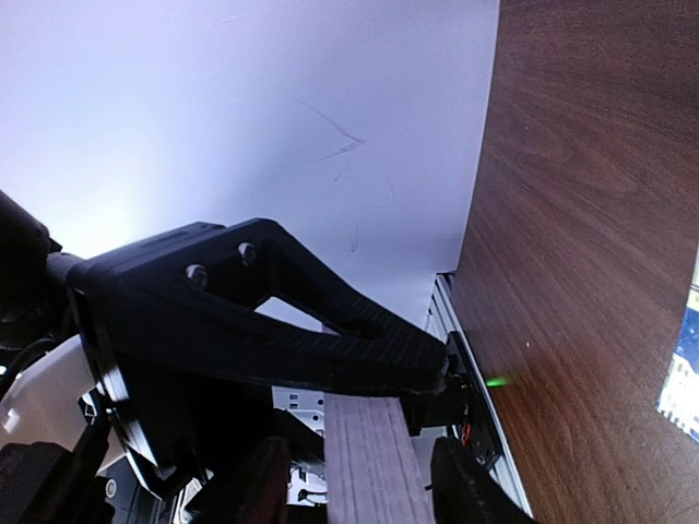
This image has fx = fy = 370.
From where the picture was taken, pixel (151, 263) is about four inches away.
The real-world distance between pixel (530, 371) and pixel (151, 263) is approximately twelve inches.
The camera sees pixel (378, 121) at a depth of eighteen inches.
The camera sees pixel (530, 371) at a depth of twelve inches.
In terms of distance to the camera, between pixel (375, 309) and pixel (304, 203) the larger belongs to pixel (304, 203).
